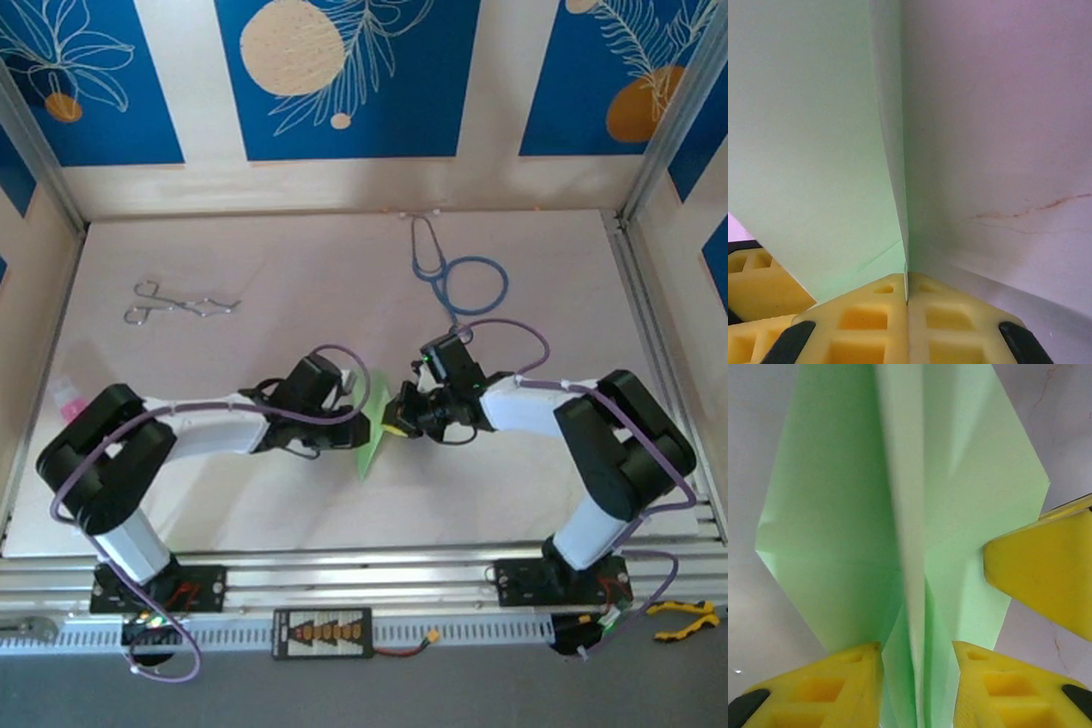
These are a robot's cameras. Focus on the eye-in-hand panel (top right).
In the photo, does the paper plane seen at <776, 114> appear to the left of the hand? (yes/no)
Yes.

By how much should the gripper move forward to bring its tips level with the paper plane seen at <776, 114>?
0.022 metres.

